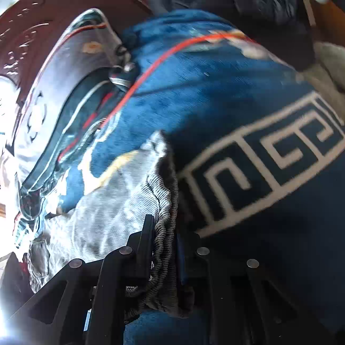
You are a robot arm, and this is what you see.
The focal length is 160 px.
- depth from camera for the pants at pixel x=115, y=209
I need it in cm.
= 16.0
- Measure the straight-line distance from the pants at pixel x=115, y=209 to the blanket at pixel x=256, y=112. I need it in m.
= 0.164
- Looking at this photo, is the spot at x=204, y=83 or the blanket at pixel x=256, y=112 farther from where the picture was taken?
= spot at x=204, y=83
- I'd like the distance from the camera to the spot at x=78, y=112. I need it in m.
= 0.273
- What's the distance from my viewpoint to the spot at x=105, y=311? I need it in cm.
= 3.8
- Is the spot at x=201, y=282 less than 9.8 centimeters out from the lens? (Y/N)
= Y
